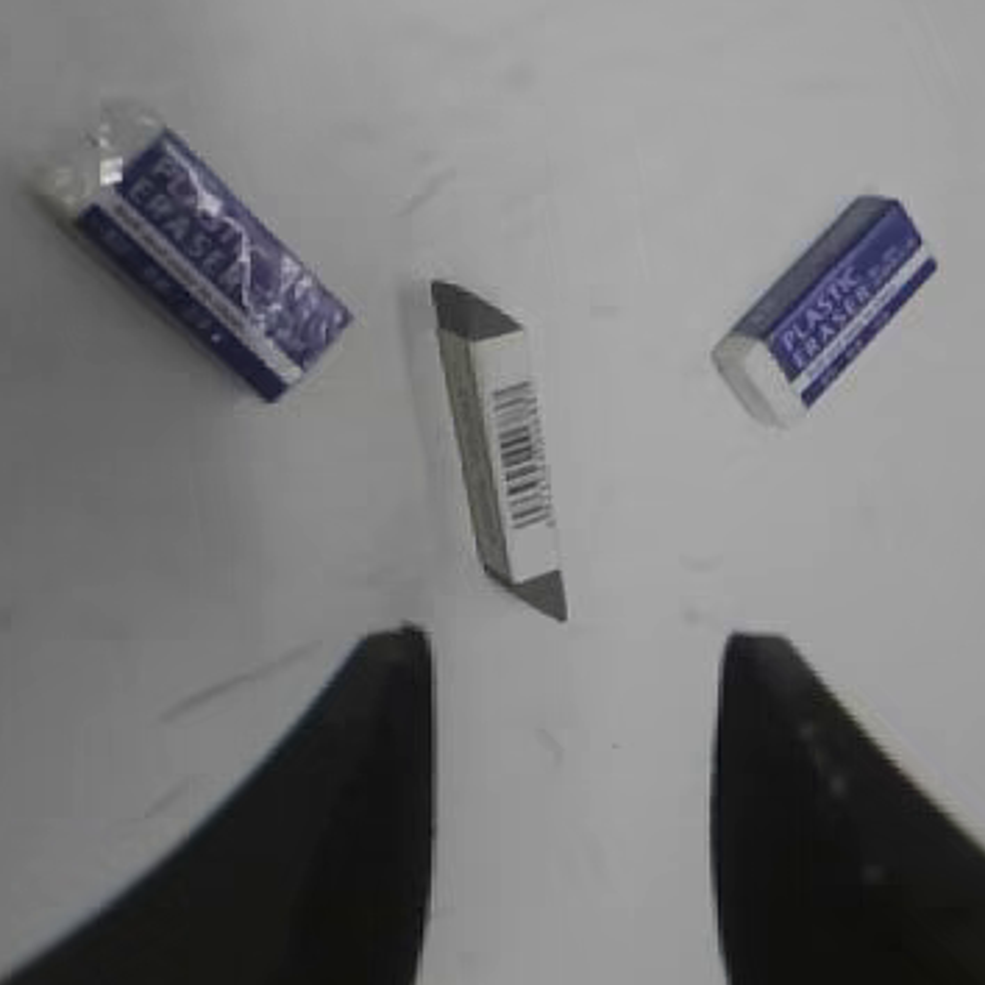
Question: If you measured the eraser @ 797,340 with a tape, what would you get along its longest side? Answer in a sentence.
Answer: I'd say 1.9 inches.

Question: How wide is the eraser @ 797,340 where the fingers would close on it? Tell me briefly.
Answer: 0.8 inches wide.

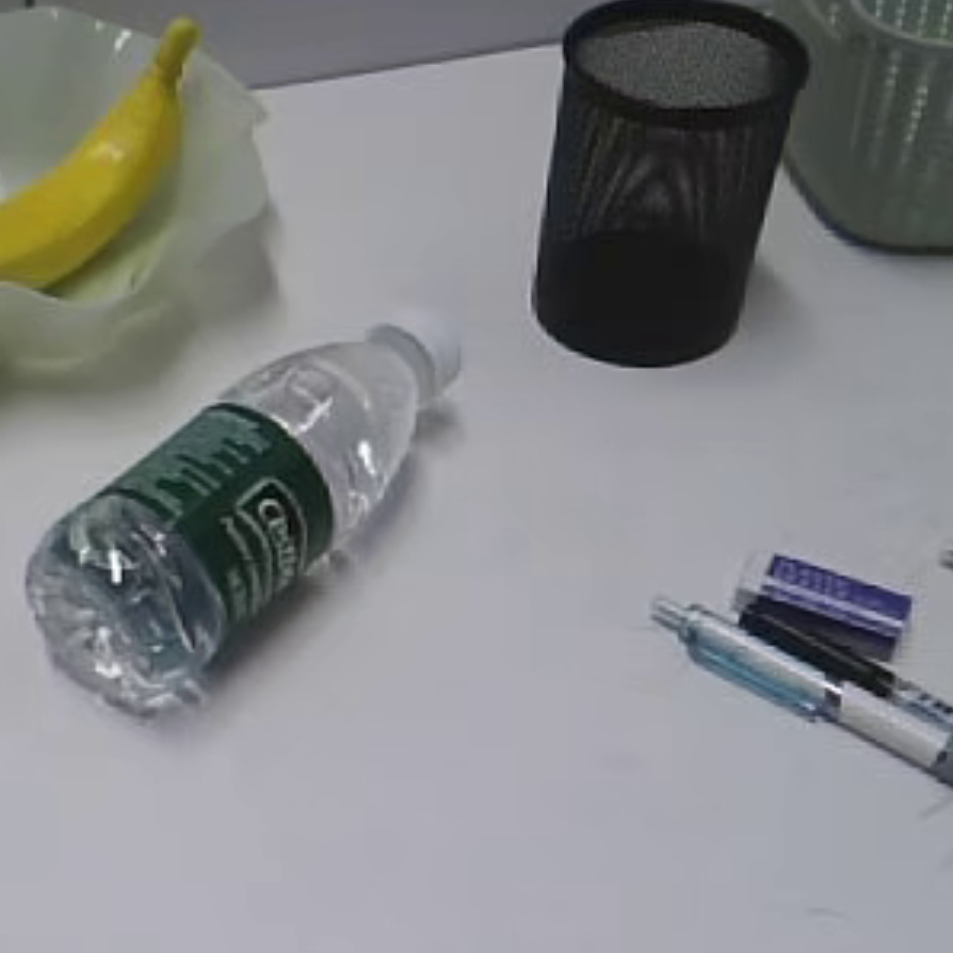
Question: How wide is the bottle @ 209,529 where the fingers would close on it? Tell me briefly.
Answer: 2.2 inches wide.

